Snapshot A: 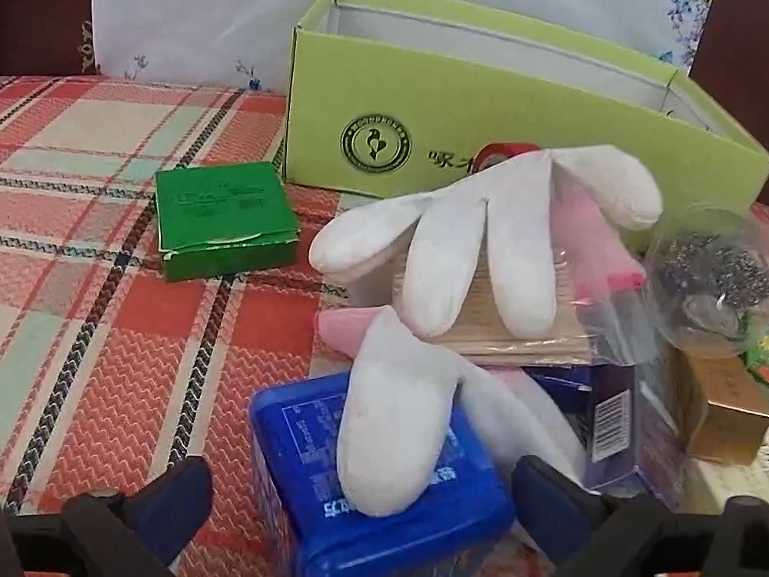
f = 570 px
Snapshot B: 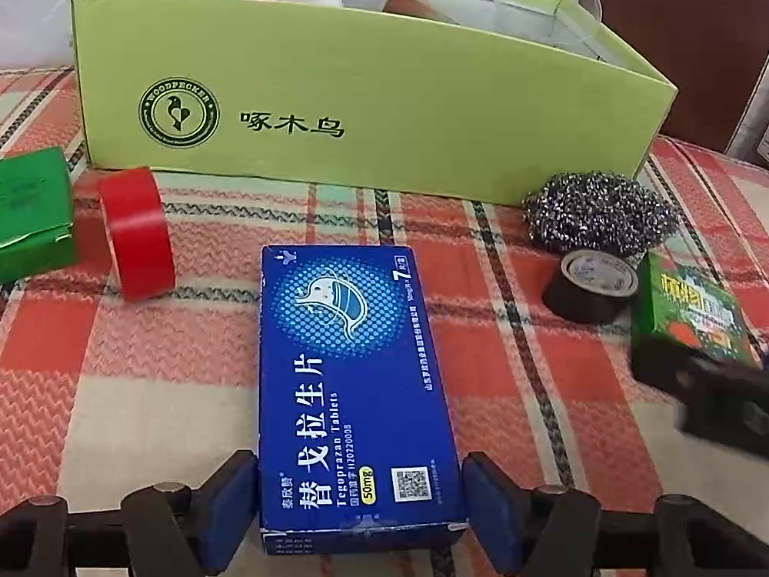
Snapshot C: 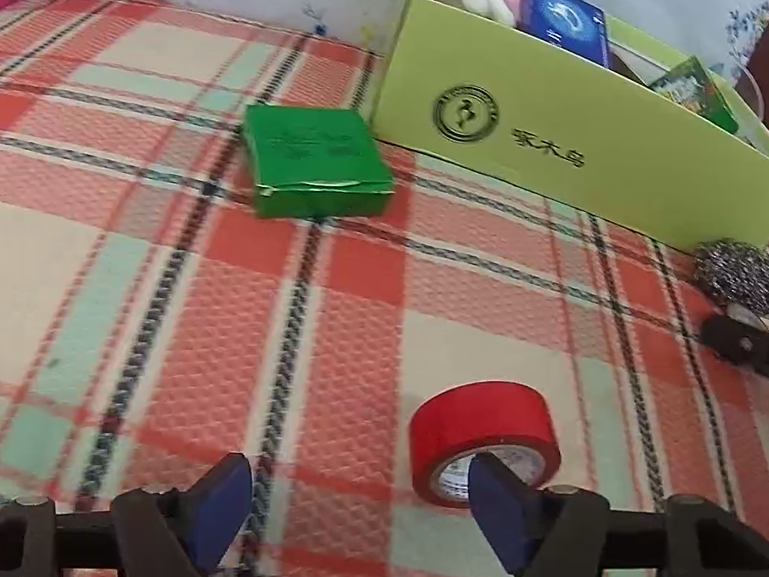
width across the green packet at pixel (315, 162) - 64 millimeters
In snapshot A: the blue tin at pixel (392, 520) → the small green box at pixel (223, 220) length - 167 millimeters
